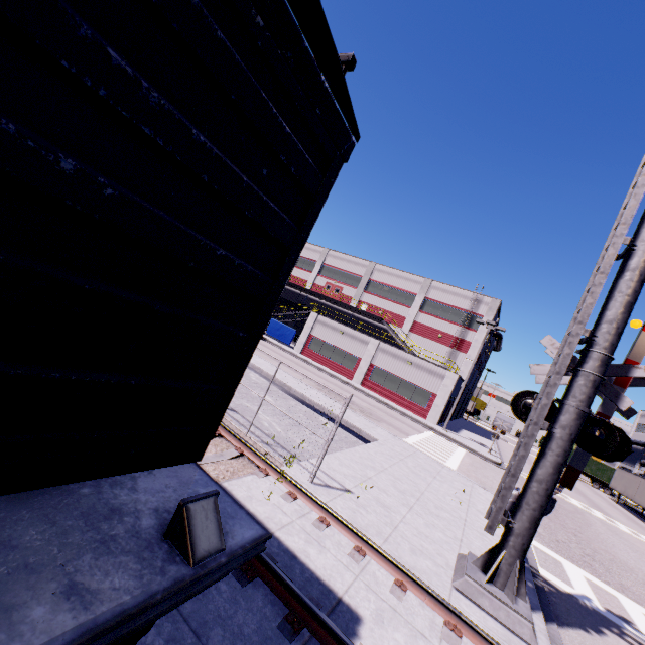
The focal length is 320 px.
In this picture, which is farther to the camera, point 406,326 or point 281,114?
point 406,326

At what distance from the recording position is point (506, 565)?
5672 millimetres

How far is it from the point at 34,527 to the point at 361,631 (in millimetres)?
3958

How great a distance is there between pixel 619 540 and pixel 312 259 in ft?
138

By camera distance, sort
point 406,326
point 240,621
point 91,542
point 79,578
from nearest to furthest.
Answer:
point 79,578 < point 91,542 < point 240,621 < point 406,326

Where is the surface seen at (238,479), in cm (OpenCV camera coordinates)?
(-153, 285, 586)

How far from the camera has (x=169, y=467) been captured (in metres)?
2.71

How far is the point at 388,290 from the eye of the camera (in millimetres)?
42594

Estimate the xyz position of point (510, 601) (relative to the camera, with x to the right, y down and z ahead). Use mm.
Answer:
(3158, 4681, 5418)

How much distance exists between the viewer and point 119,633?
1498 millimetres

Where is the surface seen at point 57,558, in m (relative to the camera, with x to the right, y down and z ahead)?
(-1.30, 1.17, 1.59)

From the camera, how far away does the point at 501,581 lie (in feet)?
18.6

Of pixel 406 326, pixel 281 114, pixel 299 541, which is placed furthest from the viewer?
pixel 406 326

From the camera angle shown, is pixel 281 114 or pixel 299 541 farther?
pixel 299 541

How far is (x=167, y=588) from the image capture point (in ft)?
5.57

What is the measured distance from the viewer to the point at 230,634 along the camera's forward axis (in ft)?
10.3

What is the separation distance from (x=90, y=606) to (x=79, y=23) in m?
2.54

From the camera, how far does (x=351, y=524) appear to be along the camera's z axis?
18.6 feet

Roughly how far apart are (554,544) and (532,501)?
8.85 meters

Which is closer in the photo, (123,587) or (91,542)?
(123,587)

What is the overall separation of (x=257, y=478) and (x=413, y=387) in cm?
2649

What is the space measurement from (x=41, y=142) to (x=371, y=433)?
14.3 m

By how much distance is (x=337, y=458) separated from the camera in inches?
364
